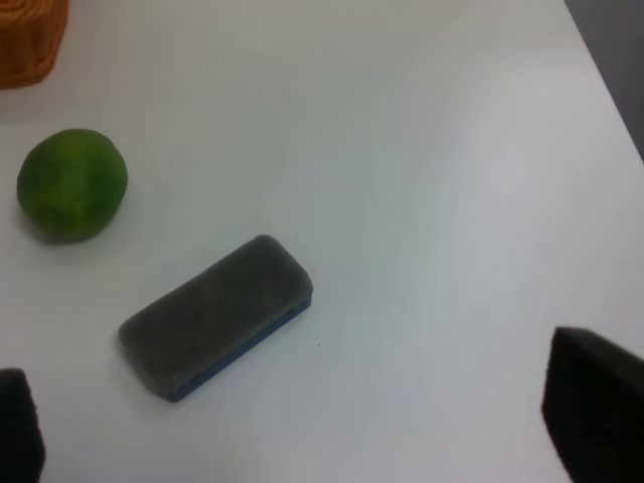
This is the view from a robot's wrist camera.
Depth check: which is nearer the camera, the spot at (368,108) or the sponge near (216,315)? Use a full sentence.
Between the spot at (368,108) and the sponge near (216,315), the one closer to the camera is the sponge near (216,315).

Depth check: which is nearer the camera, the green fruit near (70,183) or the spot at (440,39)? Use a full sentence.
Between the green fruit near (70,183) and the spot at (440,39), the one closer to the camera is the green fruit near (70,183).

Depth check: which is nearer the camera, the spot at (485,30) or the spot at (307,398)? Use a full sentence.
Between the spot at (485,30) and the spot at (307,398), the one closer to the camera is the spot at (307,398).

The spot at (412,247) is how far from the camera? Use a full sentence.
The distance between the camera and the spot at (412,247) comes out to 36.4 centimetres.

The spot at (518,116) — depth? Use a full sentence.
Relative to the camera, the spot at (518,116) sits at a depth of 41.6 centimetres.

